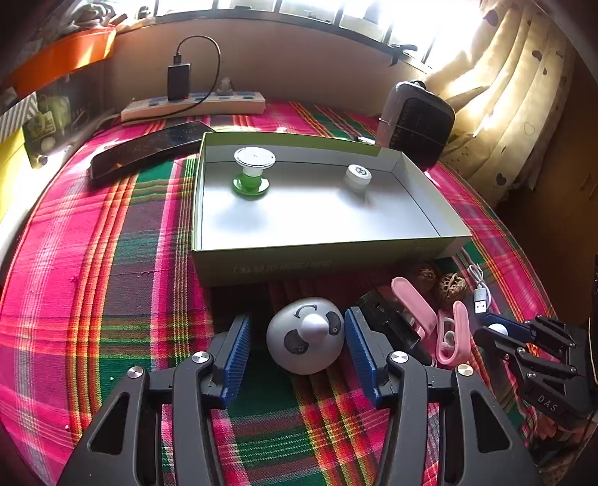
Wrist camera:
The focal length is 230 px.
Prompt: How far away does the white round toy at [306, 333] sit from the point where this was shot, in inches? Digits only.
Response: 4.1

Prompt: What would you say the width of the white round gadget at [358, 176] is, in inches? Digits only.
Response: 1.0

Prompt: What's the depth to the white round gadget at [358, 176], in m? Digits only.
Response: 0.216

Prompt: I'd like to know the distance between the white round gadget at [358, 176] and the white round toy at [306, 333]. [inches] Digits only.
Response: 6.7

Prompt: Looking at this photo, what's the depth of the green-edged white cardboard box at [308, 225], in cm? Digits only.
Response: 18.4

